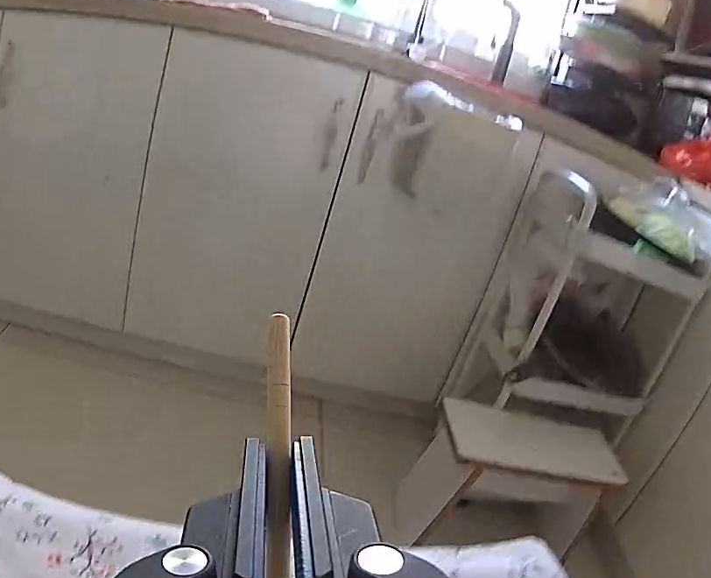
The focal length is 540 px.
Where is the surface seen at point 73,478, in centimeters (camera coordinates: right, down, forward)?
(-49.3, 33.8, 82.2)

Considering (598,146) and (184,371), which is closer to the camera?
(598,146)

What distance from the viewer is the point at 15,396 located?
92.9 cm

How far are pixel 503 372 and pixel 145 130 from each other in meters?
0.819

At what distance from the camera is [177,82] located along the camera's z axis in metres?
0.920

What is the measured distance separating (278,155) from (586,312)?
0.710m

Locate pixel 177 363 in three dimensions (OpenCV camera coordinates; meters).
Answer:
(-0.407, 0.170, 1.183)

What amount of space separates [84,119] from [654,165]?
1.197 m

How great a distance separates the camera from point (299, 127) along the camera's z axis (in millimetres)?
980

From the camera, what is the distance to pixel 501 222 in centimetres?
108.4

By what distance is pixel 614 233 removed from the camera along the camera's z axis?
921 millimetres

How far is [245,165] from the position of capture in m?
1.001

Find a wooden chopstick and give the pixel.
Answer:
(278,380)

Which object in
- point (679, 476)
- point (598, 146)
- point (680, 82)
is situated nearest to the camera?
point (679, 476)

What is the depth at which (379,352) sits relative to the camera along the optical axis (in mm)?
1200

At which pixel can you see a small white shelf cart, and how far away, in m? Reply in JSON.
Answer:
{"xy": [562, 380], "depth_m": 0.975}

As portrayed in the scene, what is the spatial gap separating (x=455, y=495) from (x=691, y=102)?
1234 mm

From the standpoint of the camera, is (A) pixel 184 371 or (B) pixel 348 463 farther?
(A) pixel 184 371

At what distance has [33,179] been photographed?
96.3 centimetres
